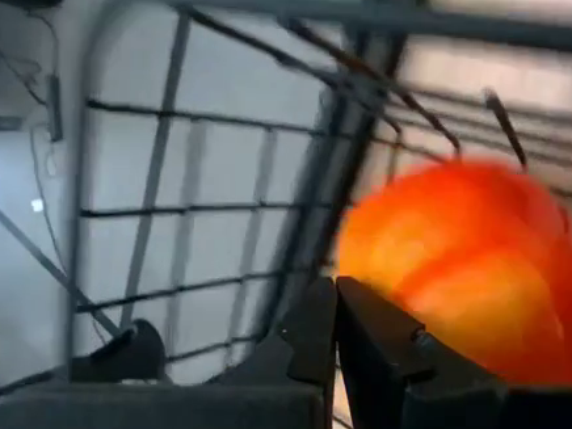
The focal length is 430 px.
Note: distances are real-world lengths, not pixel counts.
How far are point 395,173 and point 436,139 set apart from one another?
2.1 cm

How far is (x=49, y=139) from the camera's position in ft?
6.464

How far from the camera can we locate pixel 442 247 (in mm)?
98

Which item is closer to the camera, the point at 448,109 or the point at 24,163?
the point at 448,109

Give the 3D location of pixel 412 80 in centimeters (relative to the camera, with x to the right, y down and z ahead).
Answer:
(5.1, -5.4, 17.1)

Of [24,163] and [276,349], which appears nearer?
[276,349]

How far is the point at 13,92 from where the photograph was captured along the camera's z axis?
2115mm

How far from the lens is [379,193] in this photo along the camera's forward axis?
0.384ft

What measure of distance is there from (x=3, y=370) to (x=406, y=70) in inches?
129.73

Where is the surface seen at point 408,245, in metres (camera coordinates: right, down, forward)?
(0.029, 0.008, 0.100)

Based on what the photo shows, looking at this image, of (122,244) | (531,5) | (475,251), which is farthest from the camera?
(122,244)

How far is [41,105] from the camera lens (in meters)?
1.973

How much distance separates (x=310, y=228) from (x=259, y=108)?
1.122 meters

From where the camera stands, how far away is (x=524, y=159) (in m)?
0.149

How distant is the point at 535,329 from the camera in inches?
3.46

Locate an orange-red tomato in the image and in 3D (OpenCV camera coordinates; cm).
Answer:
(482, 269), at (4.4, 1.2, 9.2)

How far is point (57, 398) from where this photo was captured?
0.036 metres

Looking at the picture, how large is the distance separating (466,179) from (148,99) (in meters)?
1.600
